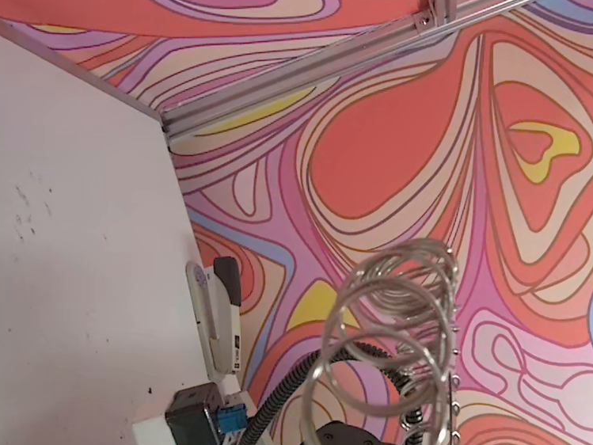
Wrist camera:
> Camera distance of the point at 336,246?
83.5 centimetres.
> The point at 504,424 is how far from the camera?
72.1 centimetres.
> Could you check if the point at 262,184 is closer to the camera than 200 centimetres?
Yep.
